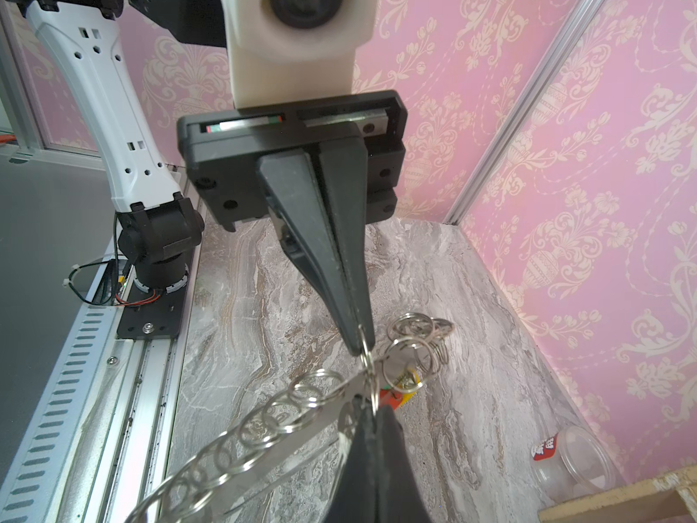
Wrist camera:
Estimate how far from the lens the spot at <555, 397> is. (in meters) ~0.58 meters
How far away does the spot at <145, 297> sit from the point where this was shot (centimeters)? ~46 centimeters
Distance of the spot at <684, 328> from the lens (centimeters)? ~44 centimeters
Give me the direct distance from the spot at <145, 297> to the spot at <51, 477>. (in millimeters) ~203 millimeters
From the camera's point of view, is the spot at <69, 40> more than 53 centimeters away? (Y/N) N
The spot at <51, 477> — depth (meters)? ~0.33 meters
